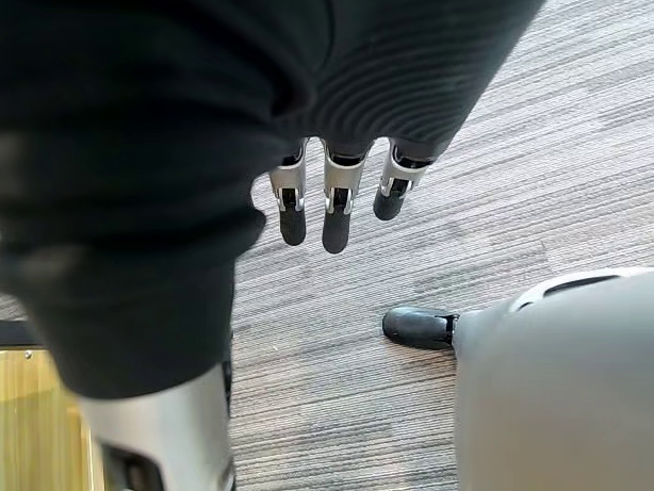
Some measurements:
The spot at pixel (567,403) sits 122 mm from the camera.
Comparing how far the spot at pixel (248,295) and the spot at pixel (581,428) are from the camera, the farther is the spot at pixel (248,295).
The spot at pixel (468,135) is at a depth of 596 mm.
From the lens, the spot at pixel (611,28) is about 569 mm away.
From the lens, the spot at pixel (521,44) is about 605 mm away.
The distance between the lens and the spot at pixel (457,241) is 560 mm.
